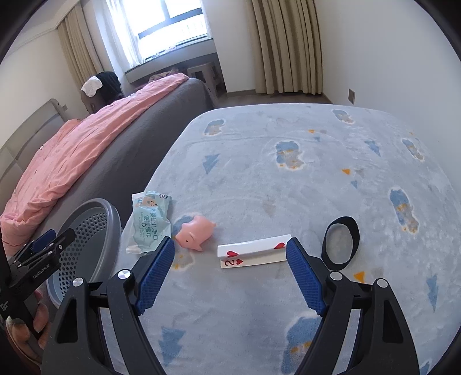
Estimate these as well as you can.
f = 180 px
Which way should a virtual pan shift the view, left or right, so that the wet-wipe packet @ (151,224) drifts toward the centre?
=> left
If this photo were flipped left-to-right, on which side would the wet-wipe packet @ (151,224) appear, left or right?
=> right
